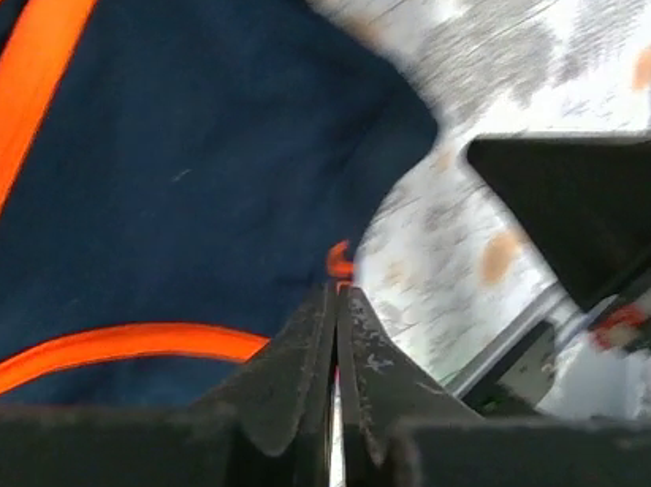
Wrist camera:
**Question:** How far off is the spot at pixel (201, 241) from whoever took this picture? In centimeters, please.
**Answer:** Its depth is about 26.3 centimeters.

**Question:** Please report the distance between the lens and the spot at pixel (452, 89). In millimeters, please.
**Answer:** It's roughly 366 millimeters from the lens.

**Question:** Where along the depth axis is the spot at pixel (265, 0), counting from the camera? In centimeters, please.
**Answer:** 25.1 centimeters or so.

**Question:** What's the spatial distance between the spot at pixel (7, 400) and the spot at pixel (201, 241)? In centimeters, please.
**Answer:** Around 8.7 centimeters.

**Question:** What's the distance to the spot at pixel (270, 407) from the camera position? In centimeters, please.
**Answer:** Estimated at 8.2 centimeters.

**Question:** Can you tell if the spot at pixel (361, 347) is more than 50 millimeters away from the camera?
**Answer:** yes

